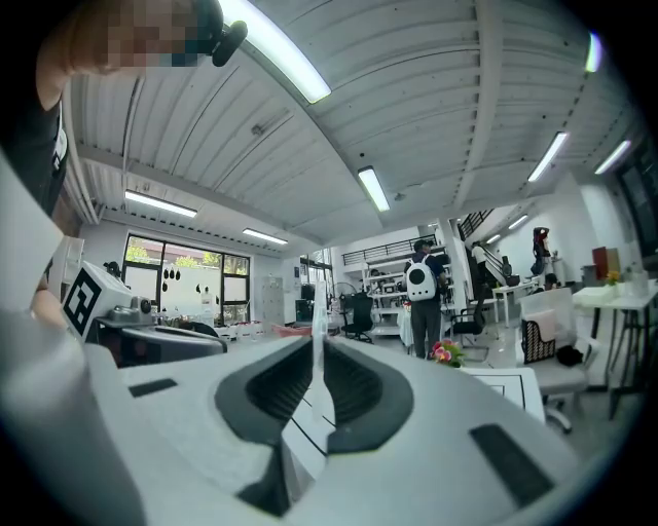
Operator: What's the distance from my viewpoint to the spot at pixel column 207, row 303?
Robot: 11.0ft from the camera.
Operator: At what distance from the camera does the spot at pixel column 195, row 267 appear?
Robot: 11.6ft.
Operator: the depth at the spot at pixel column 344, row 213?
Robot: Estimated at 11.1ft.
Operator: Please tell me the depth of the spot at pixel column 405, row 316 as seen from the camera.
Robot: It's roughly 7.6ft from the lens.
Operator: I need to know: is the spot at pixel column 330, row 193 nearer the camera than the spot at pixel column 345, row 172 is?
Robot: no
